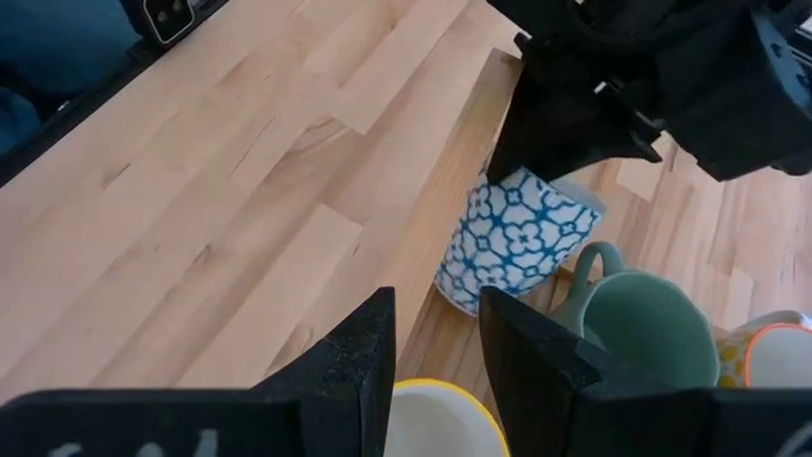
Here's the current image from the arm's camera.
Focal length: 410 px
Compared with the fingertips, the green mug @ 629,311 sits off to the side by 152 millimetres to the right.
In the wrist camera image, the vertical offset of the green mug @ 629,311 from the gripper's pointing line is 100 millimetres down.
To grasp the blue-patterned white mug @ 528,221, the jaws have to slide right.
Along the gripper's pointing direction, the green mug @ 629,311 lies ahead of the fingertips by 158 millimetres.
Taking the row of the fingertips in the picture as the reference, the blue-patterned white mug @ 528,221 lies above it.
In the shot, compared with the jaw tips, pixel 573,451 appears lower.
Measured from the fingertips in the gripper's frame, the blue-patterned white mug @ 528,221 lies 64 millimetres to the right, 24 millimetres down and 135 millimetres forward.
